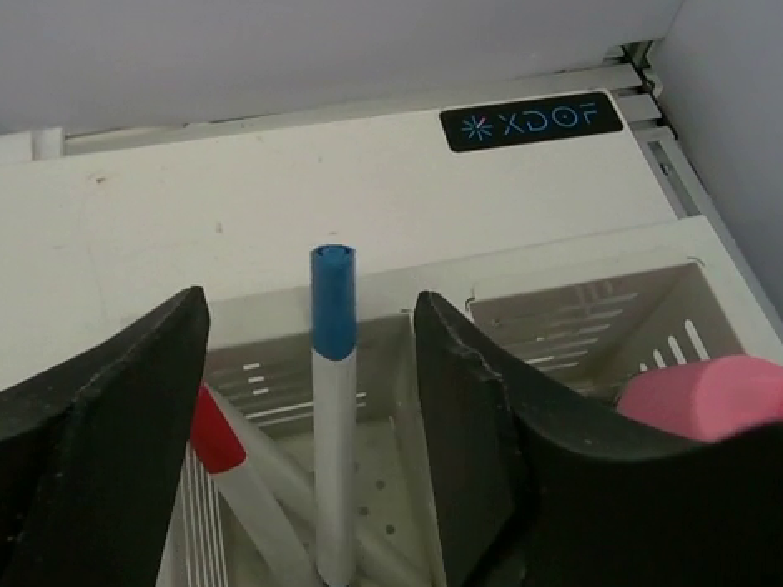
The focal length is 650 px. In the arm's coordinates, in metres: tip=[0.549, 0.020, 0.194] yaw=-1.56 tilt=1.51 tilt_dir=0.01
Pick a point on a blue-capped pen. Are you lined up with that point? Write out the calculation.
Blue-capped pen: pixel (333, 459)
Where the gripper would land if lowered vertically: (335, 497)
Error right in the image: about 0.003 m
Error up in the image: about -0.016 m, ignoring height (the point only appears above the landing spot because of the viewpoint)
Image right, in the arm's axes = (cos(yaw), sin(yaw)) = (cos(-1.56), sin(-1.56)) = (0.011, -1.000)
Image up, in the arm's axes = (-sin(yaw), cos(yaw)) = (1.000, 0.011)
Move = error right * image right + error up * image up = 0.003 * (0.011, -1.000) + (-0.016) * (1.000, 0.011) = (-0.016, -0.003) m
New position = tip + move = (0.549, 0.020) + (-0.016, -0.003) = (0.533, 0.017) m
Distance to move = sqrt((-0.016)^2 + (-0.003)^2) = 0.016 m
Lined up (within 0.02 m)? 0.016 < 0.02, so yes
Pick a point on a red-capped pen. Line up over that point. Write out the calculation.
Red-capped pen: pixel (218, 446)
Where the gripper would land if lowered vertically: (335, 497)
Error right in the image: about -0.029 m
Error up in the image: about -0.014 m, ignoring height (the point only appears above the landing spot because of the viewpoint)
Image right, in the arm's axes = (cos(yaw), sin(yaw)) = (cos(-1.56), sin(-1.56)) = (0.011, -1.000)
Image up, in the arm's axes = (-sin(yaw), cos(yaw)) = (1.000, 0.011)
Move = error right * image right + error up * image up = -0.029 * (0.011, -1.000) + (-0.014) * (1.000, 0.011) = (-0.014, 0.029) m
New position = tip + move = (0.549, 0.020) + (-0.014, 0.029) = (0.535, 0.049) m
Distance to move = sqrt((-0.014)^2 + 0.029^2) = 0.032 m
Lined up to begin with (within 0.02 m)? 0.032 >= 0.02, so no
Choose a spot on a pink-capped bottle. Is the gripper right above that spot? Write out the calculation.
Pink-capped bottle: pixel (717, 393)
Where the gripper would land if lowered vertically: (335, 497)
Error right in the image: about 0.098 m
Error up in the image: about -0.012 m, ignoring height (the point only appears above the landing spot because of the viewpoint)
Image right, in the arm's axes = (cos(yaw), sin(yaw)) = (cos(-1.56), sin(-1.56)) = (0.011, -1.000)
Image up, in the arm's axes = (-sin(yaw), cos(yaw)) = (1.000, 0.011)
Move = error right * image right + error up * image up = 0.098 * (0.011, -1.000) + (-0.012) * (1.000, 0.011) = (-0.011, -0.098) m
New position = tip + move = (0.549, 0.020) + (-0.011, -0.098) = (0.538, -0.078) m
Distance to move = sqrt((-0.011)^2 + (-0.098)^2) = 0.099 m
Lined up (within 0.02 m)? 0.099 >= 0.02, so no
